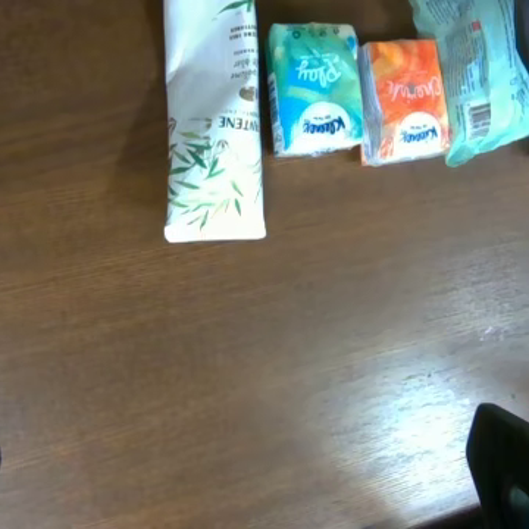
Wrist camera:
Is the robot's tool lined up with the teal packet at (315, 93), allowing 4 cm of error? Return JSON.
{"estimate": false}
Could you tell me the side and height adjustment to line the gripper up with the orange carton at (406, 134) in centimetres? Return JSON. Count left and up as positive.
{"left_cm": -10.6, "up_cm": 1.5}
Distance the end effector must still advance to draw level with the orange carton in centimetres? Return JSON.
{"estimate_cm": 23.4}
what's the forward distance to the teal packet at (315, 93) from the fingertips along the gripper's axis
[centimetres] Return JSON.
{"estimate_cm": 23.0}
